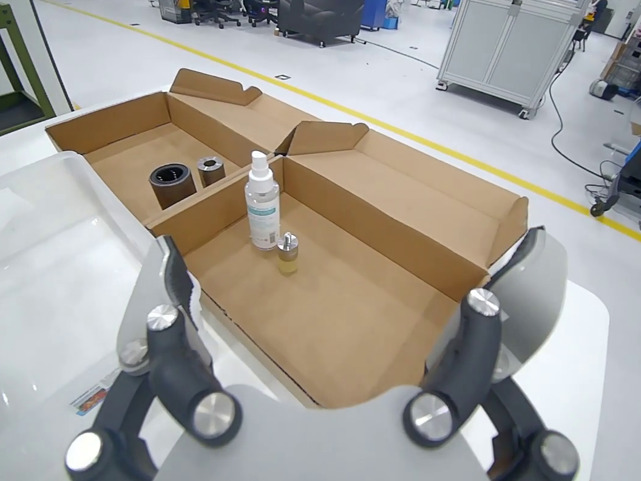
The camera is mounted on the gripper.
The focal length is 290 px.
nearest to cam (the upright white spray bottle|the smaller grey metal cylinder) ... the upright white spray bottle
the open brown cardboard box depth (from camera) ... 13.6 inches
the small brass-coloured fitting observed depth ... 14.0 inches
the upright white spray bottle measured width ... 1.5 inches
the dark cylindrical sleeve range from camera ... 14.6 inches
